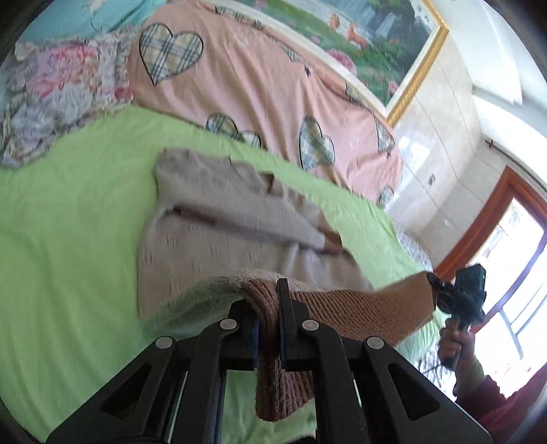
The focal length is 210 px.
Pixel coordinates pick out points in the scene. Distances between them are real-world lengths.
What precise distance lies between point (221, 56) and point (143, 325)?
648mm

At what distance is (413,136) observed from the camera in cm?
113.3

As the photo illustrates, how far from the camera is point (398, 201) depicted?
1.52 meters

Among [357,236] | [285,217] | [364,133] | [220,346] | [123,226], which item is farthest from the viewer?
[364,133]

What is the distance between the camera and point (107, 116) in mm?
363

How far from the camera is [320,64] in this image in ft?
2.17

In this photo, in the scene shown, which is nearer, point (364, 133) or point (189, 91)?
point (189, 91)

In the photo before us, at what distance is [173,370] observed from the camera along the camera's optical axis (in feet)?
0.17

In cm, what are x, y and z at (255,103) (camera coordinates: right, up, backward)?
(-4.4, 38.7, -56.9)

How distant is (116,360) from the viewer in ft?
0.40

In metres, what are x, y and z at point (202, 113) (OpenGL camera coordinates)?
(-0.206, 0.353, -0.554)

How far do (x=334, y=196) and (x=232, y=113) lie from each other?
509mm

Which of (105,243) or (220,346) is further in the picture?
(105,243)

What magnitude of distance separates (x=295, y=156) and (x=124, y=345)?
29.60 inches

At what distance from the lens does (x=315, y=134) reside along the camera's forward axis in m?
0.71

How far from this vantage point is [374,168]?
95.3 cm

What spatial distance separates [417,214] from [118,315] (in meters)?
2.28
